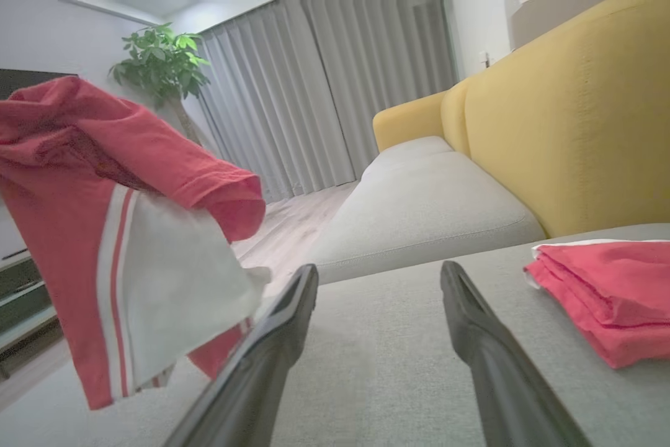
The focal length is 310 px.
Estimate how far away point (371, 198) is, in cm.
101.0
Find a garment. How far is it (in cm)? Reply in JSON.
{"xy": [131, 207], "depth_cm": 23.2}
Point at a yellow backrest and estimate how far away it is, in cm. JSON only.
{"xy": [613, 115], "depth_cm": 45.7}
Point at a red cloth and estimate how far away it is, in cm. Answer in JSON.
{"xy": [73, 141], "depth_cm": 22.6}
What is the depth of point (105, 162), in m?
0.242
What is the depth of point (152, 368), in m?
0.230
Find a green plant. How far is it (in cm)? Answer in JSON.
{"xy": [159, 70], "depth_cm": 278.8}
